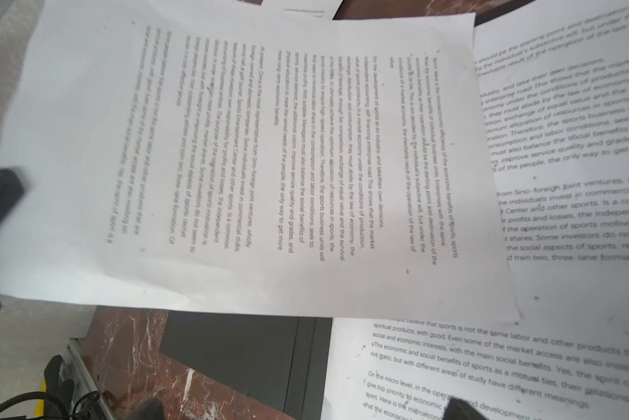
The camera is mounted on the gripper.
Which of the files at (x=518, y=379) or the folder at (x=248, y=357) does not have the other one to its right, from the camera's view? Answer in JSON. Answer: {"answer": "the files"}
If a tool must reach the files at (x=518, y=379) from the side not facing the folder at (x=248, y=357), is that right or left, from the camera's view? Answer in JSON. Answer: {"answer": "right"}
